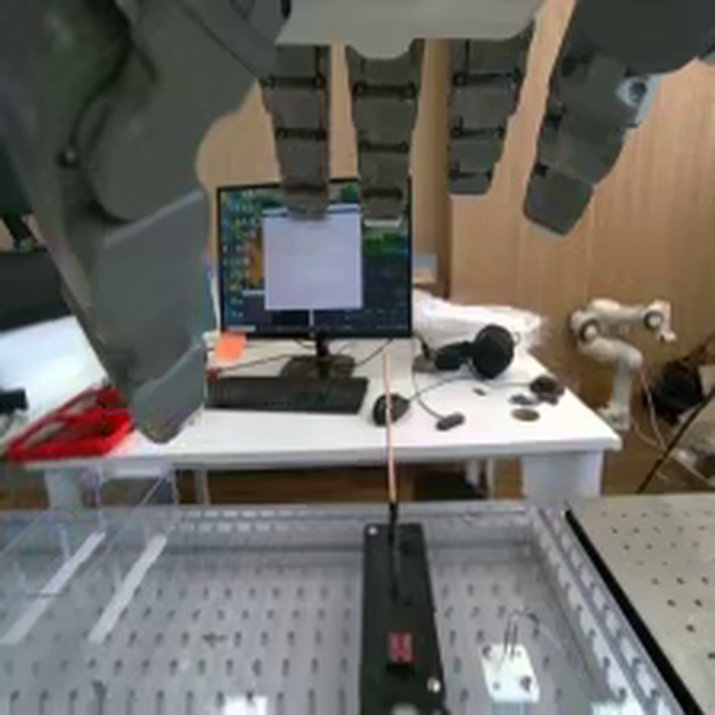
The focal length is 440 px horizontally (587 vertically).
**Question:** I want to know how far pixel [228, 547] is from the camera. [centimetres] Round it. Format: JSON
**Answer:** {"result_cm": 51}

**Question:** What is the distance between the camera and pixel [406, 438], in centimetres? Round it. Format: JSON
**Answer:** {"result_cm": 89}

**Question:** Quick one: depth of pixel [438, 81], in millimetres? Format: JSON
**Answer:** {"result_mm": 2632}

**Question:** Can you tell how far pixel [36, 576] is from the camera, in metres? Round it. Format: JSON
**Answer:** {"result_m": 0.48}

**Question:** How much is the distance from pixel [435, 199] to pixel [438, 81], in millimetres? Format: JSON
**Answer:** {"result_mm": 523}

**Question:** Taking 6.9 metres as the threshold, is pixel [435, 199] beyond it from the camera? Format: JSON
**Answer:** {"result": false}

